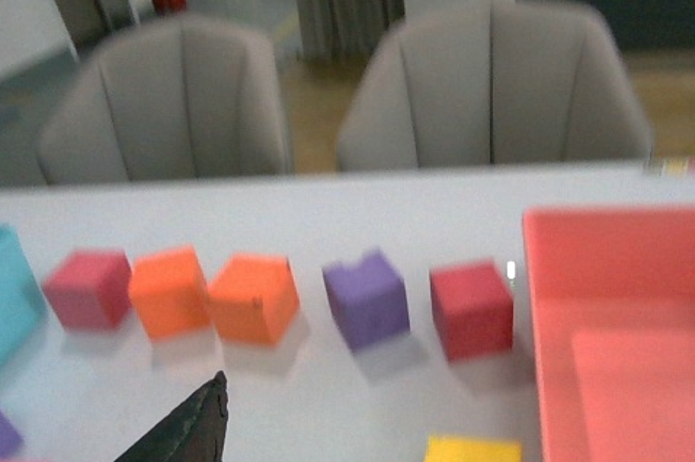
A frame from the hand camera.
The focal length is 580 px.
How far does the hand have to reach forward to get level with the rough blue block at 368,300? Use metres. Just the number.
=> 0.342
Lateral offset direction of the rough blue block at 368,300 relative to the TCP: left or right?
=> left
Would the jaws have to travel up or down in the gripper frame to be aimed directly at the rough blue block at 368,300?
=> down
